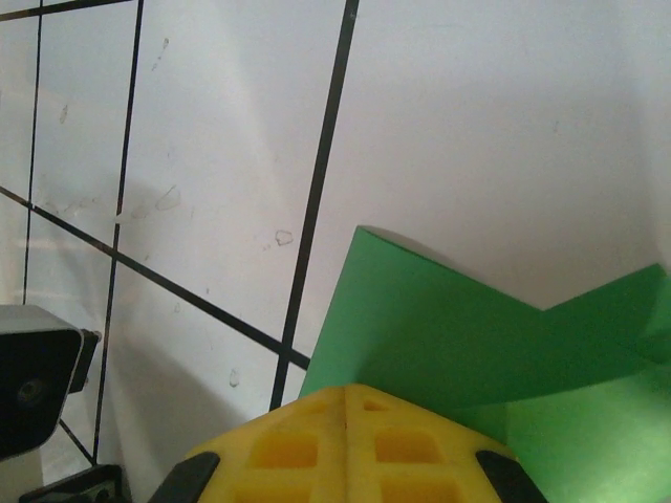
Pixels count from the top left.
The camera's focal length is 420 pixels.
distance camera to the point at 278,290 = 11 centimetres.
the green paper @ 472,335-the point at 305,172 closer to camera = The green paper @ 472,335.
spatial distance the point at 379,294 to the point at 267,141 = 5 centimetres.
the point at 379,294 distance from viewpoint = 9 centimetres.
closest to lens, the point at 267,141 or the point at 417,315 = The point at 417,315.
